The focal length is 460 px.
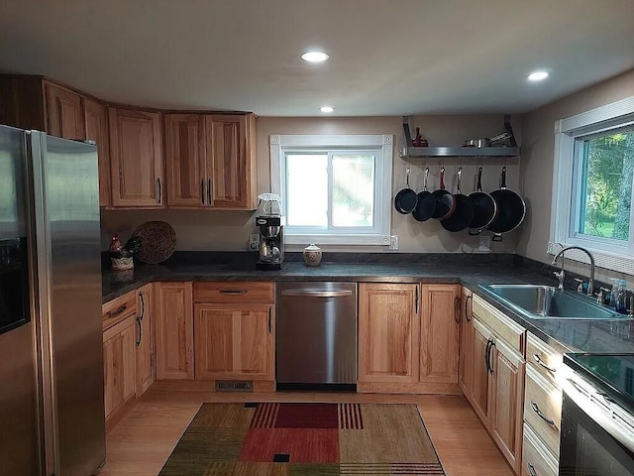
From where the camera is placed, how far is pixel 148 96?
9.82 ft

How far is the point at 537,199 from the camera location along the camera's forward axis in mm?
3395

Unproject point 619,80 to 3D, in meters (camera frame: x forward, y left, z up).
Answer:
(2.43, -1.60, 0.83)

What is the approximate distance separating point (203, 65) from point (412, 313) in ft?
7.03

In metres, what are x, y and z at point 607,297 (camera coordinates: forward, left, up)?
(2.42, -1.53, -0.32)

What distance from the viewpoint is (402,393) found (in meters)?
3.38

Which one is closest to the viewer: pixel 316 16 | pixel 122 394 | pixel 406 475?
pixel 316 16

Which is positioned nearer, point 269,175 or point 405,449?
point 405,449

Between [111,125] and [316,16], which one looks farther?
[111,125]

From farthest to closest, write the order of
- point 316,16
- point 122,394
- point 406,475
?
point 122,394, point 406,475, point 316,16

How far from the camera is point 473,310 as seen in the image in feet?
9.80

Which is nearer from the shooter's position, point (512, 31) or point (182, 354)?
point (512, 31)

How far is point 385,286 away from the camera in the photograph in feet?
10.8

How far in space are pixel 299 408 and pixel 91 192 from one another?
195cm

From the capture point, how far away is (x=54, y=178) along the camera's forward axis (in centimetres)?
193

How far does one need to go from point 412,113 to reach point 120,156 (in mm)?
2207

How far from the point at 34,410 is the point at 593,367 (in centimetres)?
210

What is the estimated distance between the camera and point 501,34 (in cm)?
181

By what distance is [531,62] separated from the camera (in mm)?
2211

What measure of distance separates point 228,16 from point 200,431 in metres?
2.37

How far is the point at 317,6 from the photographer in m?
1.55

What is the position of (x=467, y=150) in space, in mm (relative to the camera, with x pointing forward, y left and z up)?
(3486, -1140, 666)

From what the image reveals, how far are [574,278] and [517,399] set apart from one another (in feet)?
3.27
